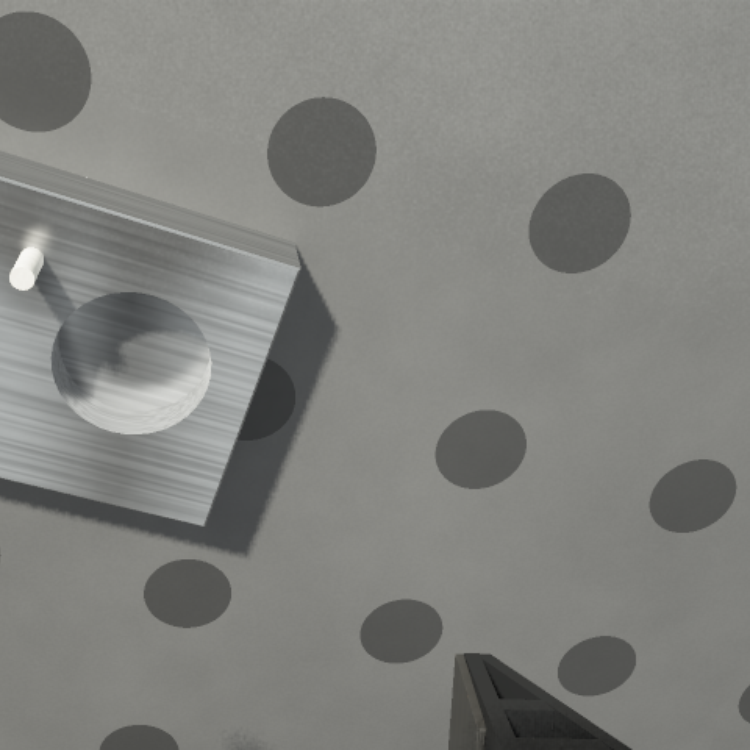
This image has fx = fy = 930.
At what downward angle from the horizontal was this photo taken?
62°
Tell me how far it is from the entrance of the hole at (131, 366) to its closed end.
1.0 cm
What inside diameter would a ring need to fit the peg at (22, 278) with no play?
0.4 cm
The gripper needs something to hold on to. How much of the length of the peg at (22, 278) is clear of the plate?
1.0 cm
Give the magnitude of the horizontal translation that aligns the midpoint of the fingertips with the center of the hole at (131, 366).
1.5 cm
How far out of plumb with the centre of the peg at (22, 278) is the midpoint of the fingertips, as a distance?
4.4 cm
